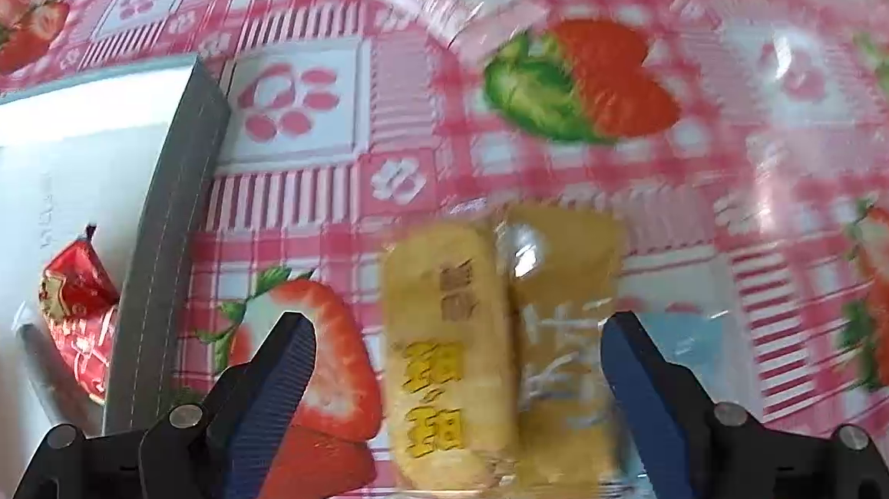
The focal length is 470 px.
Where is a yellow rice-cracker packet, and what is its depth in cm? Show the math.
Position in the image: (449, 372)
Edges: (385, 363), (511, 357)
Apparent span = √((511 - 385)² + (363 - 357)²) = 126 px
Real span ≈ 3.5 cm
Distance from the camera = focal length · real span / apparent span = 470 · 3.5 / 126 = 13.1 cm
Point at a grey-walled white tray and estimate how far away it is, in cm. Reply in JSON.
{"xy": [120, 147], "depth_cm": 18.1}
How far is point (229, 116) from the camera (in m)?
0.18
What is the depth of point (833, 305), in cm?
13.8
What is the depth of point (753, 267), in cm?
14.8
